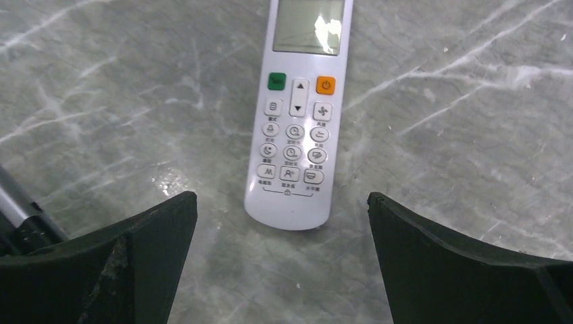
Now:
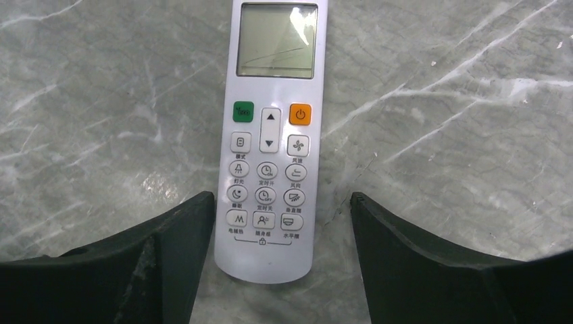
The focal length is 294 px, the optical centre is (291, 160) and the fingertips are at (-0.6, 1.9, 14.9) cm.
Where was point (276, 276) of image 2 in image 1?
[297, 223]
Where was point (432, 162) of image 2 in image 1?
[440, 137]
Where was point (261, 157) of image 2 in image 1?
[290, 120]
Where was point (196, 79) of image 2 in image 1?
[236, 56]
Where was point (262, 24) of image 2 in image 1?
[297, 9]
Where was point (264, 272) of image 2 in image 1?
[287, 219]
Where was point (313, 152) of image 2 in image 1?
[335, 118]
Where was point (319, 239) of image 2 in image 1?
[336, 199]
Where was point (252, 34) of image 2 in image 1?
[287, 17]
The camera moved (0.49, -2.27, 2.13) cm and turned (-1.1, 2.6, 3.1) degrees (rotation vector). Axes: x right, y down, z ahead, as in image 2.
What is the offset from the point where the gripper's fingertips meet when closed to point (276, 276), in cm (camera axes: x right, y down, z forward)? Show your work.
Same point in image 1: (297, 223)
Lens distortion: small
Corrected for the turn = (297, 223) rotated by (1.1, -2.6, -3.1) degrees = (287, 217)
Shift in y = 217 - 276 = -59 px
Pixels from centre = 217 - 160 = 57 px
Depth = (focal length × move down - pixels from centre × move ahead) / shift = (294 × (-2.27) - 57 × 2.13) / (-59) = (-667.38 - 121.41) / (-59) = -788.79 / (-59) = 13.4 cm
Right of the camera = (x - centre x) × depth / focal length = (276 - 291) × 13.4 / 294 = -0.7 cm
Down from the camera = (y - centre y) × depth / focal length = (276 - 160) × 13.4 / 294 = 5.3 cm
Offset = (right, down, depth) - fingertips = (-0.7, 5.3, 13.4) - (-0.6, 1.9, 14.9) = (-0.1, 3.4, -1.5) cm
Would the fingertips close on that exact spot? maybe
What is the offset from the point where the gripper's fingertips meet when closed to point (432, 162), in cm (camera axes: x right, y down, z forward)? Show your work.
Same point in image 1: (440, 137)
Lens distortion: small
Corrected for the turn = (440, 137) rotated by (1.1, -2.6, -3.1) degrees = (422, 124)
Shift in y = 124 - 162 = -38 px
Pixels from centre = 124 - 160 = -36 px
Depth = (focal length × move down - pixels from centre × move ahead) / shift = (294 × (-2.27) - (-36) × 2.13) / (-38) = (-667.38 - (-76.68)) / (-38) = -590.7 / (-38) = 15.5 cm
Right of the camera = (x - centre x) × depth / focal length = (432 - 291) × 15.5 / 294 = 7.4 cm
Down from the camera = (y - centre y) × depth / focal length = (162 - 160) × 15.5 / 294 = 0.1 cm
Offset = (right, down, depth) - fingertips = (7.4, 0.1, 15.5) - (-0.6, 1.9, 14.9) = (8.0, -1.8, 0.6) cm
Would the fingertips close on that exact spot? no
